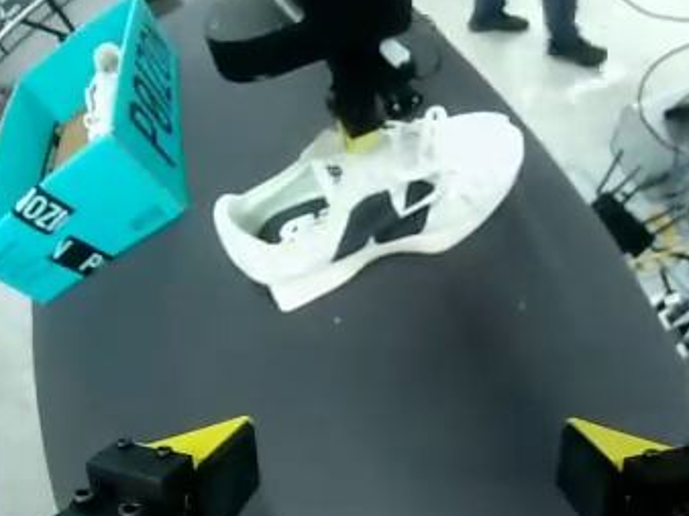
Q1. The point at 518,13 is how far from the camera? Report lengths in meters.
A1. 1.62 meters.

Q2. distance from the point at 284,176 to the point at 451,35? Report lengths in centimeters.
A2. 161 centimeters.

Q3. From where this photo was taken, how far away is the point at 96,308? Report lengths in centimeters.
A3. 48 centimeters.

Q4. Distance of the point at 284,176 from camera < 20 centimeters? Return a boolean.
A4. False

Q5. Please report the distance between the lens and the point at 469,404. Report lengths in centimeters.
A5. 33 centimeters.

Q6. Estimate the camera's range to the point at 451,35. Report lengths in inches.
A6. 64 inches.

